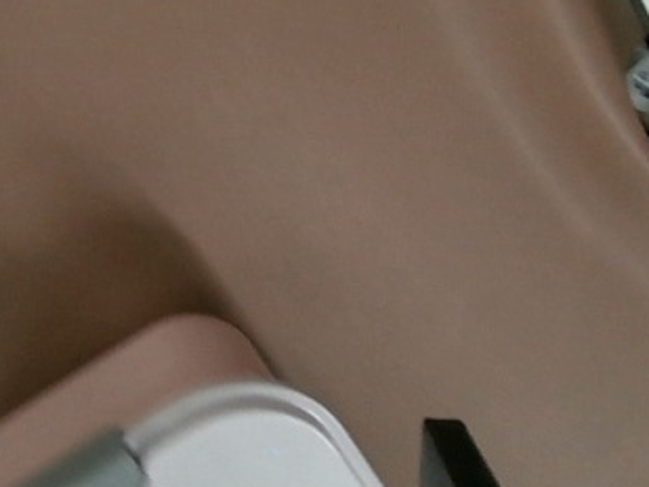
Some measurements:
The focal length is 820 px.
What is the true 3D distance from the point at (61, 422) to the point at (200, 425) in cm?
11.6 centimeters.
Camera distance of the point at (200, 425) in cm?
38.2 centimeters.
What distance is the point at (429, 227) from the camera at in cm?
56.1 centimeters.
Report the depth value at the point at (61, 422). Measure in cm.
45.4 centimeters.
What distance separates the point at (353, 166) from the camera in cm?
52.9 centimeters.
